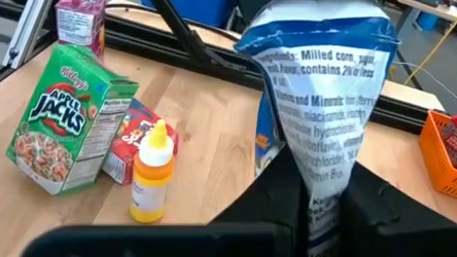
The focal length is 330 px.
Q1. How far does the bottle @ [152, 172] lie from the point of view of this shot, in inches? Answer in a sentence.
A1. From the lens, the bottle @ [152, 172] is about 11.0 in away.

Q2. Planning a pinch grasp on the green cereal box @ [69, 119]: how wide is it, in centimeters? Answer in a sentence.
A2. The green cereal box @ [69, 119] is roughly 8.2 cm across.

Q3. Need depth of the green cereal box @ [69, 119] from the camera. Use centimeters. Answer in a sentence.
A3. The range from the camera to the green cereal box @ [69, 119] is 29.5 cm.

